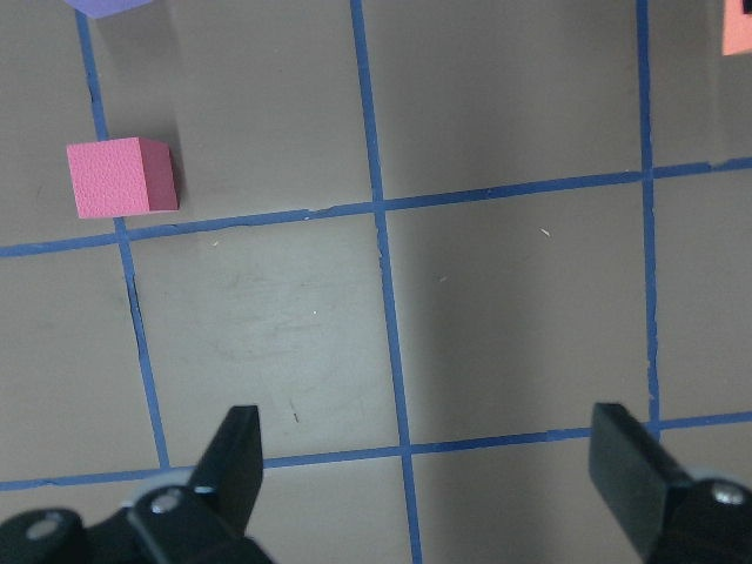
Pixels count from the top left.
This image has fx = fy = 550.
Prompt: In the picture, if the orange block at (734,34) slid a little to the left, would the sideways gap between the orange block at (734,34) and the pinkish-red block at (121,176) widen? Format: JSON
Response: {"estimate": "no"}

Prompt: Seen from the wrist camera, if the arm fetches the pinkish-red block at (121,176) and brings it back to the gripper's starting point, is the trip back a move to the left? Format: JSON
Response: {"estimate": "no"}

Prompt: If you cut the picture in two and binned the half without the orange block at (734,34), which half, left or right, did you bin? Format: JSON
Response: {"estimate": "left"}

